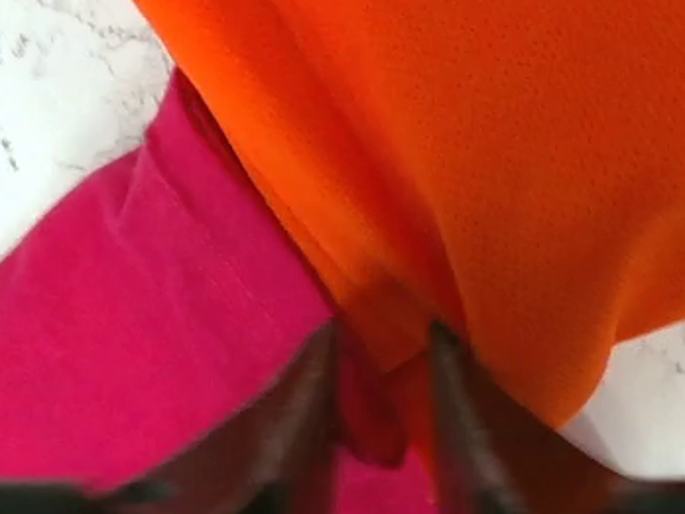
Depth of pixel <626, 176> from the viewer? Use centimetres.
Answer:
I'd say 11.8 cm.
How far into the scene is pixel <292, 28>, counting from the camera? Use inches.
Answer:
5.5 in.
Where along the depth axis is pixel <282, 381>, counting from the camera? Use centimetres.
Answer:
11.6 cm or so.
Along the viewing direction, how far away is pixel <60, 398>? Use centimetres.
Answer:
Approximately 21.9 cm.
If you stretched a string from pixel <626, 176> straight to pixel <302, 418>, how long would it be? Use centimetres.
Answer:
It's about 6.2 cm.
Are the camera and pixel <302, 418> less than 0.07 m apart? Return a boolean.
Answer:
False
